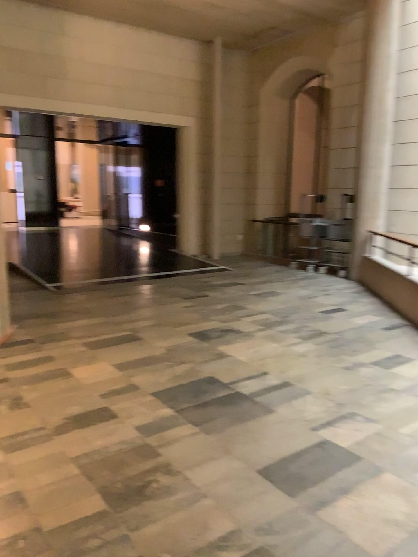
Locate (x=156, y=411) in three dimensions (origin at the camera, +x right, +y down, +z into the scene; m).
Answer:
(-0.37, 0.94, 3.25)

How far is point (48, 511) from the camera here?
224cm

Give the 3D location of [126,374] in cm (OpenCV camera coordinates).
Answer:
(-70, 82, 390)

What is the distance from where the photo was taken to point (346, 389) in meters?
3.63

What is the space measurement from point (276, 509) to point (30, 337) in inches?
131

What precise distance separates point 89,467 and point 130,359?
1694mm

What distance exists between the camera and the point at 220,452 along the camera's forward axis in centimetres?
274

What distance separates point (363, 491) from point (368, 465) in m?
0.25

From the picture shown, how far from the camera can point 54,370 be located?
3947mm

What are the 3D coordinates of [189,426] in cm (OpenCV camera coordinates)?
(-13, 98, 305)

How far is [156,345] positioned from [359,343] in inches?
80.1

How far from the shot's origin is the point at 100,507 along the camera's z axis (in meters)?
2.27

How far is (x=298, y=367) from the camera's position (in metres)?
4.07

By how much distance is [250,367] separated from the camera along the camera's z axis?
4.07 metres

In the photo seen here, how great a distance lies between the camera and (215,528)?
6.95 feet

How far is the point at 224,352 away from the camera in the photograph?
4.45 metres

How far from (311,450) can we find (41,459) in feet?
5.15
